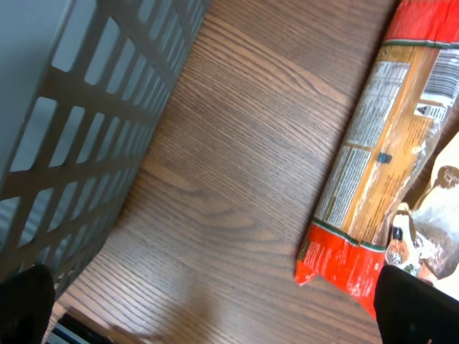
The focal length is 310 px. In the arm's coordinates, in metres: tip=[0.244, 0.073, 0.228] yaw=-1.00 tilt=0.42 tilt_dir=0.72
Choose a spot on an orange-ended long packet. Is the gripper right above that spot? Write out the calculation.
Orange-ended long packet: at (440, 30)
Going straight down, the gripper lands at: (223, 196)
Error right in the image ~ 0.180 m
Error up in the image ~ 0.147 m
Image right, in the arm's axes = (cos(yaw), sin(yaw)) = (cos(-1.00), sin(-1.00)) = (0.540, -0.841)
Image up, in the arm's axes = (-sin(yaw), cos(yaw)) = (0.841, 0.540)
Move = error right * image right + error up * image up = 0.180 * (0.540, -0.841) + 0.147 * (0.841, 0.540) = (0.221, -0.072) m
Target = tip + move = (0.244, 0.073) + (0.221, -0.072) = (0.465, 0.001) m
Distance to move = sqrt(0.221**2 + (-0.072)**2) = 0.232 m
Lined up (within 0.02 m)? 0.232 >= 0.02, so no
